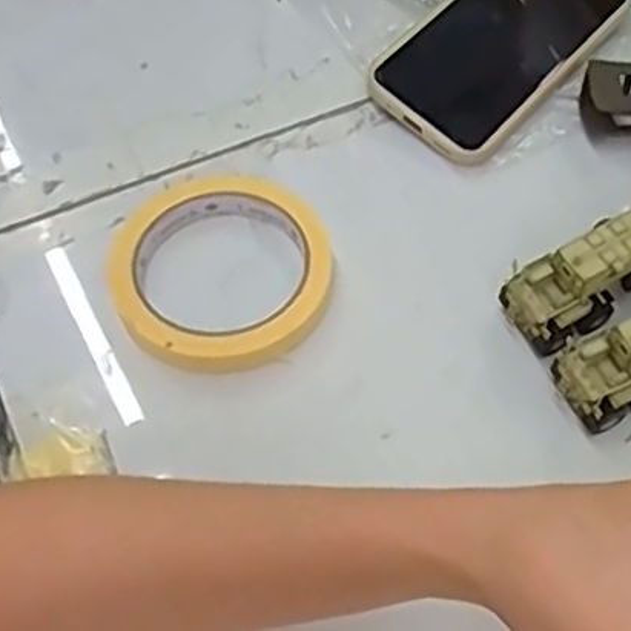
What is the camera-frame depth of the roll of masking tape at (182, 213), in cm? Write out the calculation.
Edge pixels: (106, 269), (334, 269)
Actual size parallel to the image plane ~ 10.7 cm
Size in the image = 334 - 106 = 228 px
Focal length ~ 920 px
Depth = focal length * actual size / size in the image = 920 * 10.7 / 228 = 43.2 cm
